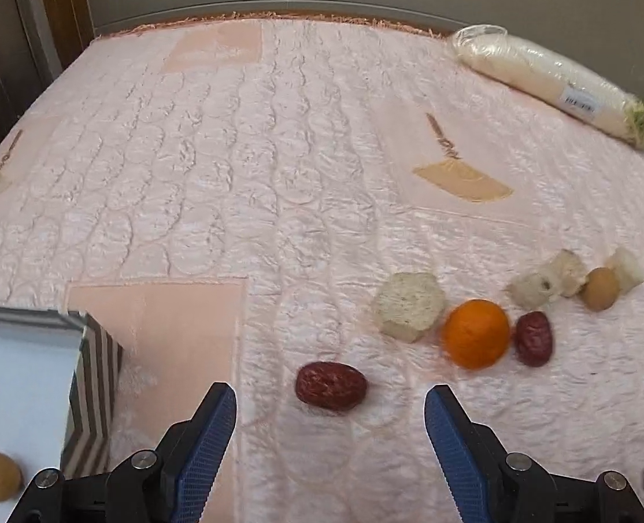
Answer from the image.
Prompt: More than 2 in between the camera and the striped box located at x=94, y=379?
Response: yes

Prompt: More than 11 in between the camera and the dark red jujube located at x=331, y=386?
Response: no

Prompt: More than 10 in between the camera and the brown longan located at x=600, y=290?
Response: no

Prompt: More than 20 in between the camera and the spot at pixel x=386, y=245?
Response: no

